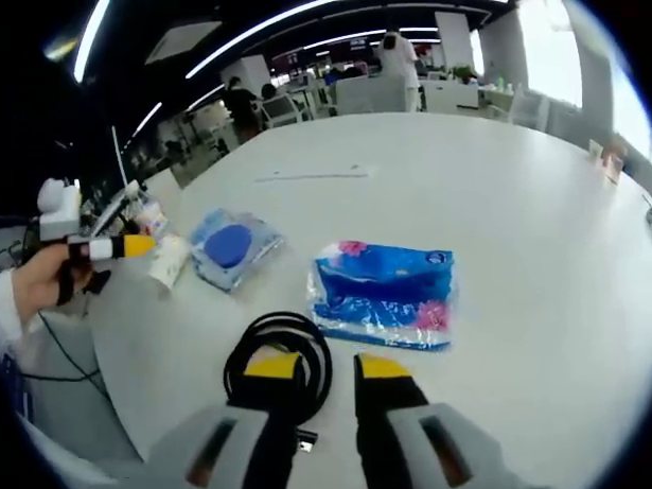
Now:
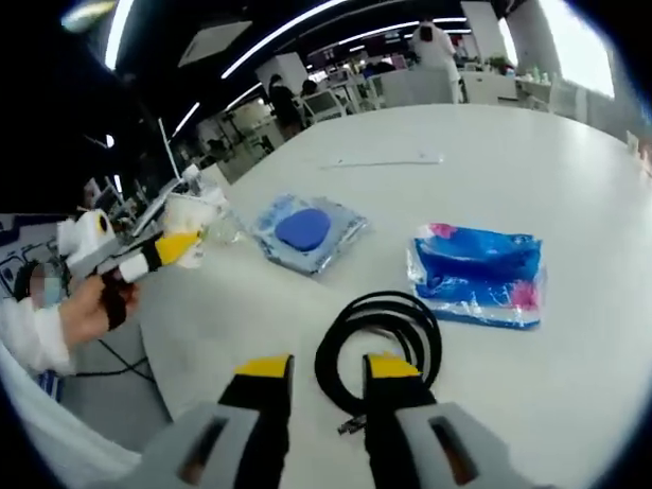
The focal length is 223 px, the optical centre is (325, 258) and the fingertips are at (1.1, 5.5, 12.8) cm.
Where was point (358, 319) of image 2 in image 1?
[264, 335]
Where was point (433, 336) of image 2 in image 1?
[327, 356]
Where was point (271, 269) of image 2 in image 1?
[197, 285]
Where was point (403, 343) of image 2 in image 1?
[298, 361]
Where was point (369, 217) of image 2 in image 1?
[286, 235]
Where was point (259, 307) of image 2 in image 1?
[184, 321]
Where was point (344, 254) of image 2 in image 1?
[257, 271]
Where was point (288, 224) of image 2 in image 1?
[215, 240]
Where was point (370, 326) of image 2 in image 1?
[273, 342]
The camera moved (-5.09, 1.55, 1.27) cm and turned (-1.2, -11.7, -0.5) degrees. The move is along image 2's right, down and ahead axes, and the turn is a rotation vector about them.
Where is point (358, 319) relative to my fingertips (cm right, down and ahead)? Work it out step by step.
In image 1: (264, 335)
Lens distortion: too large to triangulate
Depth by eye ≈ 20.0 cm
Right of the camera ≈ 3.1 cm
Down from the camera ≈ 5.7 cm
Offset = (right, down, depth) − fingertips = (3.1, 5.7, 20.0) − (1.1, 5.5, 12.8) = (2.0, 0.2, 7.2) cm
Would the fingertips close on that exact spot? no
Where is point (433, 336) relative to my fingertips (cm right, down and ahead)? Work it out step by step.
In image 1: (327, 356)
Lens distortion: too large to triangulate
Depth by eye ≈ 15.8 cm
Right of the camera ≈ 8.8 cm
Down from the camera ≈ 6.4 cm
Offset = (right, down, depth) − fingertips = (8.8, 6.4, 15.8) − (1.1, 5.5, 12.8) = (7.7, 0.9, 3.0) cm
Would the fingertips close on that exact spot? no
